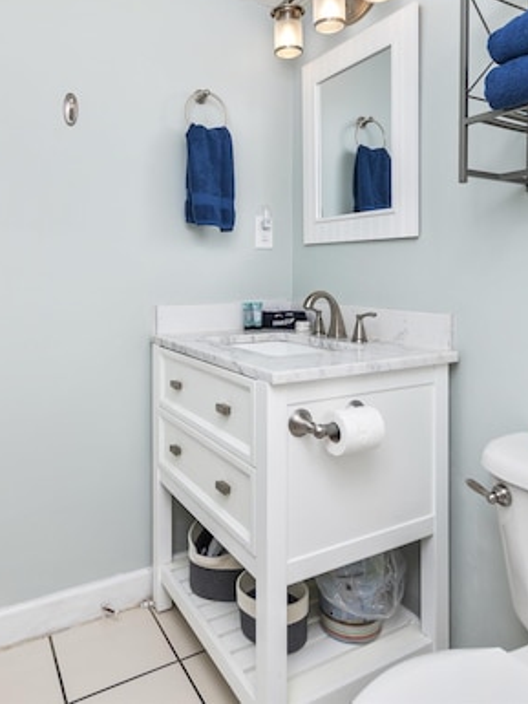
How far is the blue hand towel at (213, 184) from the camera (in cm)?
180.4
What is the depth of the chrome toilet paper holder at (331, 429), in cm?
116.7
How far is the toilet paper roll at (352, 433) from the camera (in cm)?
113.3
